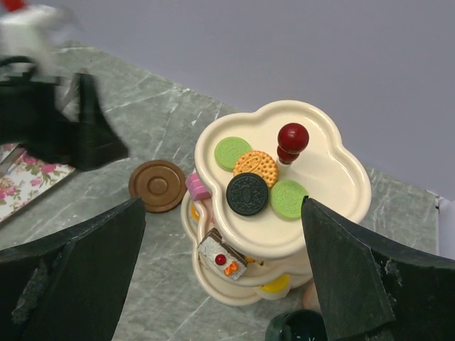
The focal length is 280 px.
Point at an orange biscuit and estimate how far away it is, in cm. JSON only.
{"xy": [258, 163], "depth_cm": 30.4}
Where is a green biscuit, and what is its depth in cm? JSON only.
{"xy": [232, 147], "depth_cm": 33.4}
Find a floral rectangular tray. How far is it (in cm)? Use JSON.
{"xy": [30, 177], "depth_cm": 51.2}
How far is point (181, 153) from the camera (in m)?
0.597
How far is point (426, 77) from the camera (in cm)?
47.3
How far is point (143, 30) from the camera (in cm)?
61.2
